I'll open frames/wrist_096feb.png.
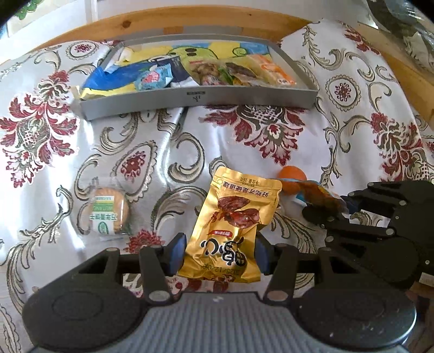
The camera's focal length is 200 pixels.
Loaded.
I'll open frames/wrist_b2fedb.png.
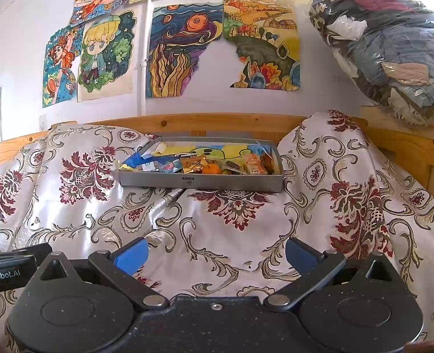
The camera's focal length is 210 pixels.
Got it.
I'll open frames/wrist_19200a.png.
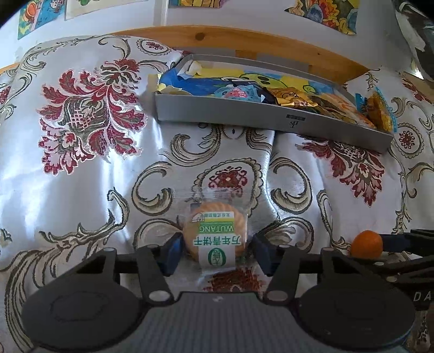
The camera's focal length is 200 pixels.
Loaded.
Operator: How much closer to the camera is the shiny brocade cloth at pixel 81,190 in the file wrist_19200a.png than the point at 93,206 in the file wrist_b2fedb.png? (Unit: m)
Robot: 0.231
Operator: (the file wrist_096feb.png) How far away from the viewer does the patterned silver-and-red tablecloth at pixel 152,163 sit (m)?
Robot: 0.209
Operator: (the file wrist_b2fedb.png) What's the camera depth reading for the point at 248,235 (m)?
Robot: 0.335
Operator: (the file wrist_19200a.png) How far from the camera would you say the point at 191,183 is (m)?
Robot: 0.190
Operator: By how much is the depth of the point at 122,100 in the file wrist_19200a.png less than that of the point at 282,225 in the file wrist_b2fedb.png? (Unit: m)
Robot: 0.133
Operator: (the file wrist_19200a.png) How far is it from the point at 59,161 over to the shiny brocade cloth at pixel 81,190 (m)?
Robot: 0.044
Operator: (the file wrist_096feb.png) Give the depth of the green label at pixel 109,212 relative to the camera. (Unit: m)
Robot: 0.179
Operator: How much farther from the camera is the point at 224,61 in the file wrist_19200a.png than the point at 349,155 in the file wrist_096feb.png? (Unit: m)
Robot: 0.125
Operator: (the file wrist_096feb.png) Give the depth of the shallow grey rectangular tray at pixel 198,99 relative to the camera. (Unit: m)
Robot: 0.248
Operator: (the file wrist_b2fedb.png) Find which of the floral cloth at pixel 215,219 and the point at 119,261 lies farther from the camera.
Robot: floral cloth at pixel 215,219
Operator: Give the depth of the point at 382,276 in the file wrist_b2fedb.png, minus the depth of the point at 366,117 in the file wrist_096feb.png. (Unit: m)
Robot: -0.175
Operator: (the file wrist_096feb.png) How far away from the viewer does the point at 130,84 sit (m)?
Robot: 0.284
